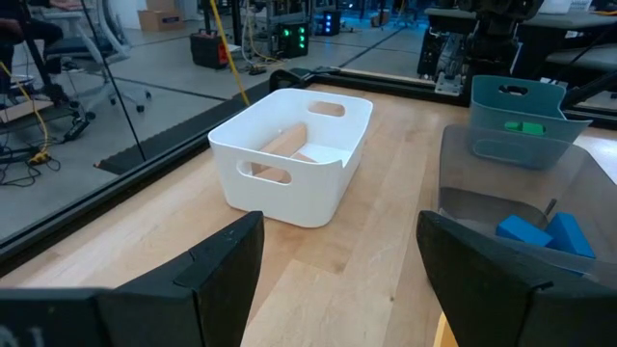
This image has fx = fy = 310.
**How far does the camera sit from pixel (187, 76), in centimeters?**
388.6 cm.

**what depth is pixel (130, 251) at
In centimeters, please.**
Close to 28.5 cm.

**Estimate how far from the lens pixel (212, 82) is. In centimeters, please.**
About 372.4 cm.

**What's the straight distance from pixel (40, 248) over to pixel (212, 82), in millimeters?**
They're about 3761 mm apart.

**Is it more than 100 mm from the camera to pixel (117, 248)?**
yep

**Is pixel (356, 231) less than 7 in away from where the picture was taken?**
nope

